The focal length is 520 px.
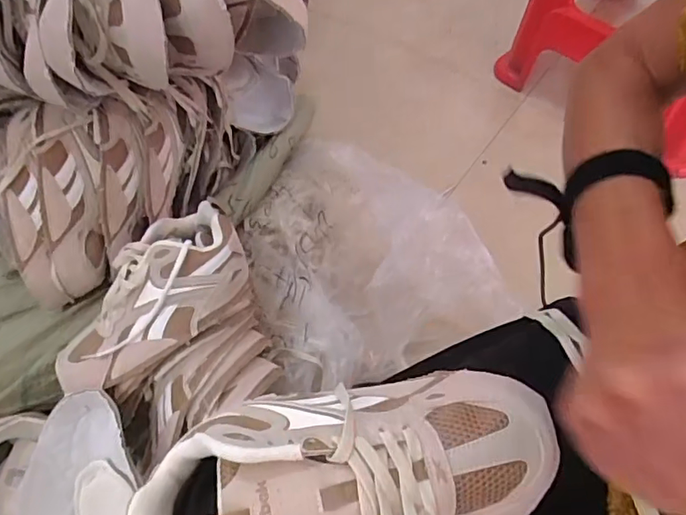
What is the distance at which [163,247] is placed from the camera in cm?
53.6

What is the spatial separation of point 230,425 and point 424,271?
0.417 meters

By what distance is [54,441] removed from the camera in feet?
1.759

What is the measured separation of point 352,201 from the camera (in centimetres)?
77.0

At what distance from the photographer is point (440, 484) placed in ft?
0.956

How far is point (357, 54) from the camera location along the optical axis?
109.1 centimetres

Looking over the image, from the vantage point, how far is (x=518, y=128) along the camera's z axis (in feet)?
3.171

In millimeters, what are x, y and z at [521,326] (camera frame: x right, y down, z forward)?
(145, 55, 419)

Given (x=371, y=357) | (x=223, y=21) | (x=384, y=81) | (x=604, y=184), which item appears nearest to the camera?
(x=604, y=184)

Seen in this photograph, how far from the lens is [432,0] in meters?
1.180

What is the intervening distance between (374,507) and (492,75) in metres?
0.990

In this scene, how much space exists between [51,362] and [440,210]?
0.517m

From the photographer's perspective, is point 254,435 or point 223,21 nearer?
point 254,435

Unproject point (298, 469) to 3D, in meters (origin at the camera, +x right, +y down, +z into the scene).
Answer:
(-0.024, 0.117, 0.286)

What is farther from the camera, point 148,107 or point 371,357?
point 371,357

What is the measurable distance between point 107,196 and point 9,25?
201 mm

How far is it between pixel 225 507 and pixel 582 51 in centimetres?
90.8

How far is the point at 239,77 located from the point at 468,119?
483 millimetres

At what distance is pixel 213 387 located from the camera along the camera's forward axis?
1.777ft

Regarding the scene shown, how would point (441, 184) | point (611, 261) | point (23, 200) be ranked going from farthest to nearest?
point (441, 184), point (23, 200), point (611, 261)

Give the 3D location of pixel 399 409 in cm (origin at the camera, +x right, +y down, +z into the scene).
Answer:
(3.5, 9.4, 32.0)

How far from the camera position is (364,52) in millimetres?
1097

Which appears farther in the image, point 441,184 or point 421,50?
point 421,50
